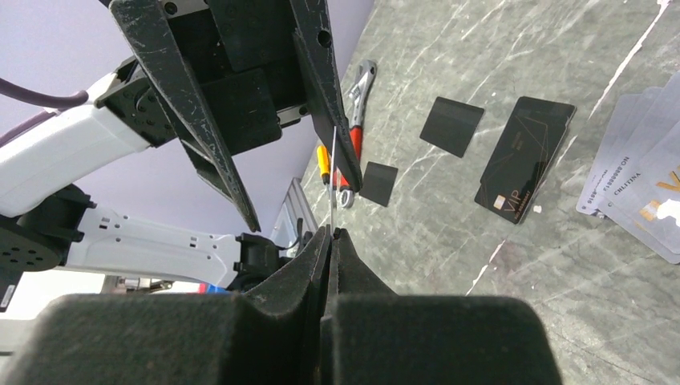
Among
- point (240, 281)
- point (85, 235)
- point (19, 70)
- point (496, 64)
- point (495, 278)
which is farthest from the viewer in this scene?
point (19, 70)

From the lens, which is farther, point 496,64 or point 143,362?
point 496,64

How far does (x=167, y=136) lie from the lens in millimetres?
297

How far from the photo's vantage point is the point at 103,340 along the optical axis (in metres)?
0.030

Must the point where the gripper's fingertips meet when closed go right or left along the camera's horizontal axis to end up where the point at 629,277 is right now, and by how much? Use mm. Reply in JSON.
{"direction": "right", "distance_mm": 180}

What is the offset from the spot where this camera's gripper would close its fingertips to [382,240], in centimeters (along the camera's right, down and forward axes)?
(5.3, 4.5, 30.3)

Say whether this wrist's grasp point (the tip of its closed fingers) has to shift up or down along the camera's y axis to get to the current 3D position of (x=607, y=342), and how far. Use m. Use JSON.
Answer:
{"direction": "down", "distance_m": 0.075}

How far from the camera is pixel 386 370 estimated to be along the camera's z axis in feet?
0.095

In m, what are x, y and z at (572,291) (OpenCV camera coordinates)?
(0.156, 0.069, 0.238)

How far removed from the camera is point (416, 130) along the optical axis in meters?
0.440

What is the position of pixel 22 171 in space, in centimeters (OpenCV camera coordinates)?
(-29.3, -1.8, 31.2)

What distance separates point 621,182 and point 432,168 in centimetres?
19.2

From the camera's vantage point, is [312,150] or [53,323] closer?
[53,323]

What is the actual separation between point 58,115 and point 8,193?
0.102 meters

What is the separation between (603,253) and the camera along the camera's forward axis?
0.743 ft

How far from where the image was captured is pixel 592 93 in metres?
0.256

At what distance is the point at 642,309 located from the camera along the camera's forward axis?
20.2 cm

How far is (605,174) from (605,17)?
125mm

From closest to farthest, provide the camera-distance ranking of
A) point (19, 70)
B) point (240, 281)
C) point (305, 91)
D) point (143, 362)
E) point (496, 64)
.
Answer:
point (143, 362) < point (305, 91) < point (496, 64) < point (240, 281) < point (19, 70)

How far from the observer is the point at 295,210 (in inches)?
29.99

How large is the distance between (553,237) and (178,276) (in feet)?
1.445

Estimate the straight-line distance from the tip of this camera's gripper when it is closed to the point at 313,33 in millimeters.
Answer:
108

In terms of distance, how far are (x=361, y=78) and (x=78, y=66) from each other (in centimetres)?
47.5

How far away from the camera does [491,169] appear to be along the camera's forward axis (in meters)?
0.320

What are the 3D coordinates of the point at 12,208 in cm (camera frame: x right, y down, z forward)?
(-32.7, 1.8, 33.7)

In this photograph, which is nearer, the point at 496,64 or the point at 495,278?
the point at 495,278

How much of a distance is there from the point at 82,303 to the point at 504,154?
1.074ft
